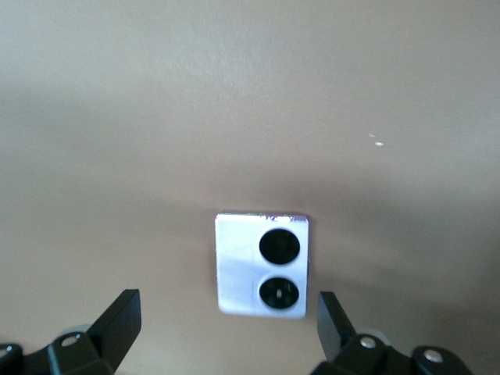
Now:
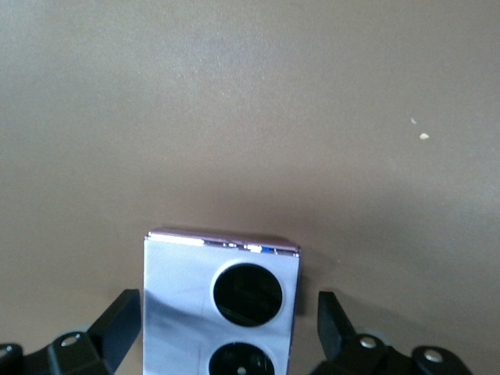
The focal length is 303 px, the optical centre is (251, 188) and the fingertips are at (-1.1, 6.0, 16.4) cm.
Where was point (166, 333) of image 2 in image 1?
[231, 274]
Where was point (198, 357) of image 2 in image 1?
[252, 287]
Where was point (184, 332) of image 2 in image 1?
[243, 272]
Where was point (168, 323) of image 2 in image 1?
[232, 268]
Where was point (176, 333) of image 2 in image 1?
[237, 274]
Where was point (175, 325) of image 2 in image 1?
[237, 269]
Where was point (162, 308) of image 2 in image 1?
[228, 259]
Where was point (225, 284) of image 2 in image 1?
[266, 241]
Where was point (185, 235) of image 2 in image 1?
[240, 214]
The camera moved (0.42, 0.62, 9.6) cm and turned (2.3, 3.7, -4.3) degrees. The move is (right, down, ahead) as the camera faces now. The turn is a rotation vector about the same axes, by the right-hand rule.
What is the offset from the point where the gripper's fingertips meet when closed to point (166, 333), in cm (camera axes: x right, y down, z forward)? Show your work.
Match in image 1: (231, 274)
Lens distortion: small
Without the rotation = (231, 274) rotated by (-2.3, -3.7, 4.3) degrees = (204, 285)
Shift in y = 285 - 333 = -48 px
Pixels from centre = 285 - 188 = 97 px
Depth = (focal length · move down - pixels from centre · move ahead) / shift = (303 · 0.62 - 97 · 9.6) / (-48) = (187.86 - 931.2) / (-48) = -743.34 / (-48) = 15.5 cm
Right of the camera = (x - centre x) · depth / focal length = (166 - 251) · 15.5 / 303 = -4.3 cm
Down from the camera = (y - centre y) · depth / focal length = (333 - 188) · 15.5 / 303 = 7.4 cm
Offset = (right, down, depth) - fingertips = (-4.3, 7.4, 15.5) - (-1.1, 6.0, 16.4) = (-3.2, 1.4, -0.9) cm
Would closing now pinch that exact spot? maybe
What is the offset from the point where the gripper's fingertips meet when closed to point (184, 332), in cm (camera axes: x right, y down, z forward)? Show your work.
Match in image 1: (243, 272)
Lens distortion: small
Without the rotation = (243, 272) rotated by (-2.3, -3.7, 4.3) degrees = (216, 284)
Shift in y = 284 - 332 = -48 px
Pixels from centre = 284 - 188 = 96 px
Depth = (focal length · move down - pixels from centre · move ahead) / shift = (303 · 0.62 - 96 · 9.6) / (-48) = (187.86 - 921.6) / (-48) = -733.74 / (-48) = 15.3 cm
Right of the camera = (x - centre x) · depth / focal length = (184 - 251) · 15.3 / 303 = -3.4 cm
Down from the camera = (y - centre y) · depth / focal length = (332 - 188) · 15.3 / 303 = 7.3 cm
Offset = (right, down, depth) - fingertips = (-3.4, 7.3, 15.3) - (-1.1, 6.0, 16.4) = (-2.3, 1.3, -1.1) cm
Would closing now pinch that exact spot? maybe
